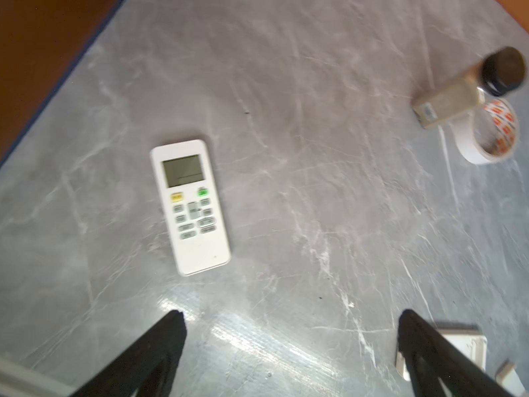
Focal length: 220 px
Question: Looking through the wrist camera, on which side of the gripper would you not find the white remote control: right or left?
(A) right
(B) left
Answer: (A)

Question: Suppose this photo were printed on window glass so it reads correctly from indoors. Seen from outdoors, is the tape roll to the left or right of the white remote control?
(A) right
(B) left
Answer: (B)

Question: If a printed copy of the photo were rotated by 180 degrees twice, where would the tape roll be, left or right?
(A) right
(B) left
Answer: (A)

